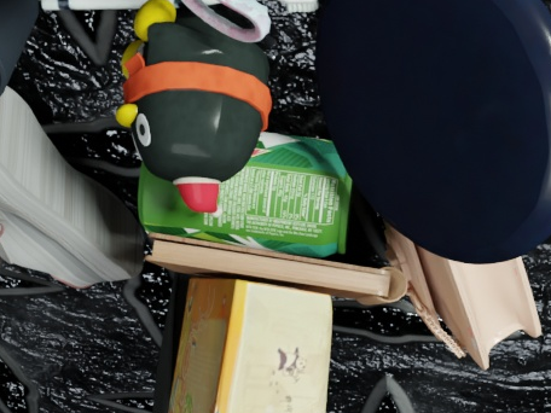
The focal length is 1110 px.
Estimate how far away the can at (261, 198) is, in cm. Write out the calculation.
Endpoints: (138, 175), (351, 202)
Real size ≈ 15.1 cm
Size in the image = sqrt((351 - 138)^2 + (202 - 175)^2) = 215 px
Depth = focal length * real size / size in the image = 1110 * 15.1 / 215 = 78.0 cm
